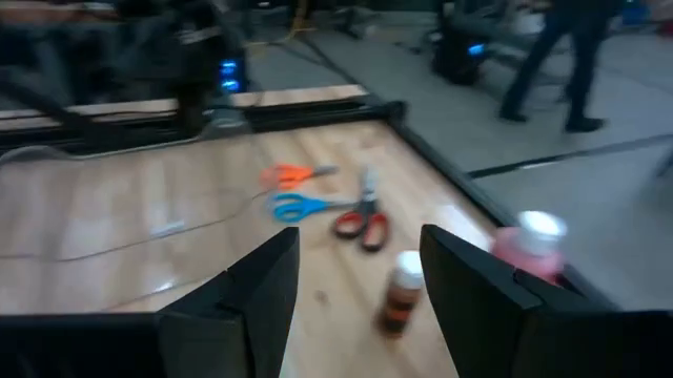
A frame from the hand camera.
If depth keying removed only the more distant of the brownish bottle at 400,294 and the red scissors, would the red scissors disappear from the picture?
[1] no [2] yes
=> [2]
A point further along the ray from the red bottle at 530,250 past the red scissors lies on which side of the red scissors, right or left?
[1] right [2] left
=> [2]
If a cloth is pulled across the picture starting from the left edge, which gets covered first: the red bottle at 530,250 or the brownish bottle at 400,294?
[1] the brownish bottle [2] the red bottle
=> [1]
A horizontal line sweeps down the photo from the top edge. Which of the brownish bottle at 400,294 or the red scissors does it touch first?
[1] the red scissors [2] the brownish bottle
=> [1]
